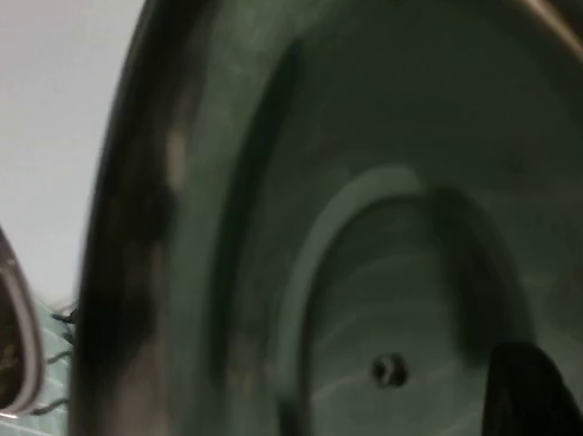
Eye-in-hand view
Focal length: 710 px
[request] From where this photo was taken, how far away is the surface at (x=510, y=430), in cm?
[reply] 8.7 cm
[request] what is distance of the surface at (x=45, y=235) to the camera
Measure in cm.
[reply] 86.0 cm
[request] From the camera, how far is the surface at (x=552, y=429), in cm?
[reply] 8.5 cm
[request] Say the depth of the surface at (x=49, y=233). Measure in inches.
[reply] 33.7 in
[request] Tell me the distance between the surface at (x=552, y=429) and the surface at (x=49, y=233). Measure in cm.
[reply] 83.4 cm
